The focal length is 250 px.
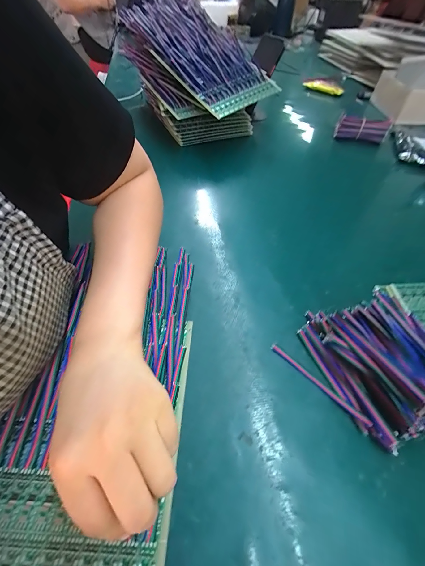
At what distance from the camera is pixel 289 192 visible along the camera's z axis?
0.64m

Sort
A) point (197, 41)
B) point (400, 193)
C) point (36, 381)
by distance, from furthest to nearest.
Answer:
1. point (400, 193)
2. point (197, 41)
3. point (36, 381)

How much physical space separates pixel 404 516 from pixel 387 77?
2.993 ft

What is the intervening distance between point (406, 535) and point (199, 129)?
1.943 feet

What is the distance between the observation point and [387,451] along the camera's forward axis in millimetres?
196

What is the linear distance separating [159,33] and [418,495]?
711mm

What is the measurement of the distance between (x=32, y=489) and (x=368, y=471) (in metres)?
0.25

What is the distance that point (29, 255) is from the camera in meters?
0.17

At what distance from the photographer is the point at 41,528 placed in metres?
0.16

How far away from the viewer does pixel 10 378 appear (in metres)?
0.16

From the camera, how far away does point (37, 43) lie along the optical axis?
7.16 inches

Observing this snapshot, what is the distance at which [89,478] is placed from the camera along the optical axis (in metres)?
0.13

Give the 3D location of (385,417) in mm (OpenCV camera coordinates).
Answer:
(138, 107, 196)

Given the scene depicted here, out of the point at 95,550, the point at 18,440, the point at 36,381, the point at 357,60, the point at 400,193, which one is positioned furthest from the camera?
the point at 357,60

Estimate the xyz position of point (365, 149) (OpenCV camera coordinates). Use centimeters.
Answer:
(34.1, -29.7, 54.8)

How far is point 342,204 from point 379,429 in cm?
54.9

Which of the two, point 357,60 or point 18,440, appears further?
point 357,60

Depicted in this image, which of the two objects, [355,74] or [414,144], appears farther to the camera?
[355,74]

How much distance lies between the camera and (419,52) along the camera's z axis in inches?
24.96

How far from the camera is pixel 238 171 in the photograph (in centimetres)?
65.5

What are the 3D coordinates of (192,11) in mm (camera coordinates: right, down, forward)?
(-38, -507, 458)

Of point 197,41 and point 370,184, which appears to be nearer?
point 197,41

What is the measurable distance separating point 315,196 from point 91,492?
0.68 m
